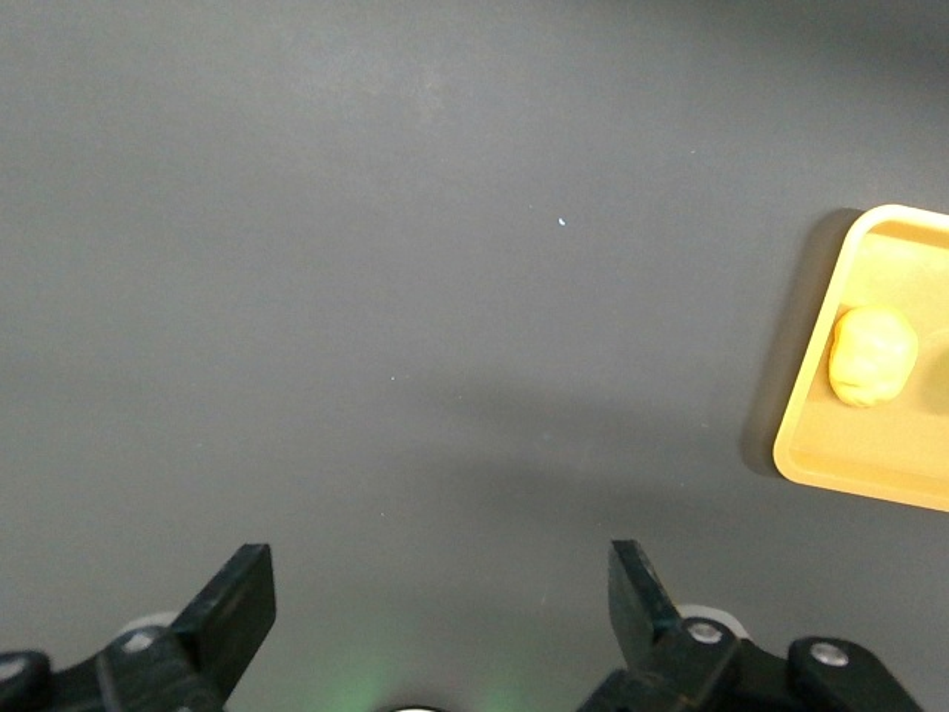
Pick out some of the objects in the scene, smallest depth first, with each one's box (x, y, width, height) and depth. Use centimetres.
- yellow lemon: [829, 306, 89, 100], 49.8 cm
- yellow plastic tray: [774, 205, 175, 307], 52.2 cm

